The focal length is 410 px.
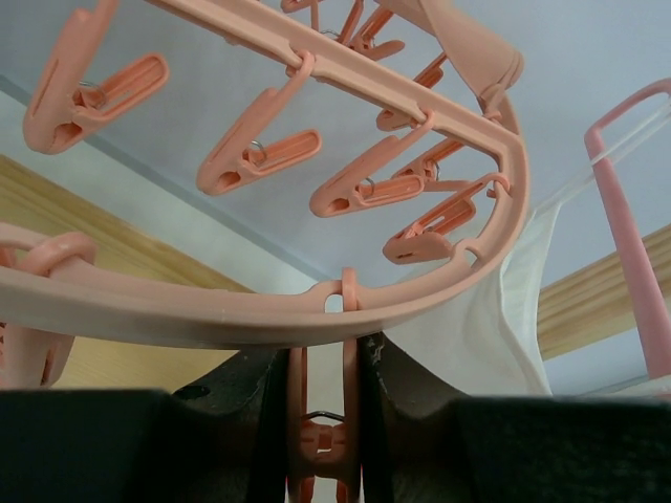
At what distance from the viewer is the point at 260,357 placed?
94 mm

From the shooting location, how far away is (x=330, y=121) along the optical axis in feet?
1.676

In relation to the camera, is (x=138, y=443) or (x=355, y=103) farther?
(x=355, y=103)

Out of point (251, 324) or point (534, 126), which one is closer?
point (251, 324)

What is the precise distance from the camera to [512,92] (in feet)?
1.467

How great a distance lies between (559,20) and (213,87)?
0.385 meters

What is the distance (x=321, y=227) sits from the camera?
0.630m

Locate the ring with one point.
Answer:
(262, 314)

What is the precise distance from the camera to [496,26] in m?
0.409

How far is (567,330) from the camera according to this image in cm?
26.2

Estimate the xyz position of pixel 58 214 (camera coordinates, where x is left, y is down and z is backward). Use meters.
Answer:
(0.312, -0.046, -0.458)

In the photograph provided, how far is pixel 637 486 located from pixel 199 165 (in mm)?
614

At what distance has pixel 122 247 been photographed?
0.482 meters

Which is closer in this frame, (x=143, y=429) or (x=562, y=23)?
(x=143, y=429)

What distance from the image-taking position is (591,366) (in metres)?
0.753

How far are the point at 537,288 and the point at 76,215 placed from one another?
18.38 inches

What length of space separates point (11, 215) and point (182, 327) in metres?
0.495

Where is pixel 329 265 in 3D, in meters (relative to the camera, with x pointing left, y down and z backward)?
(0.009, 0.018, -0.683)
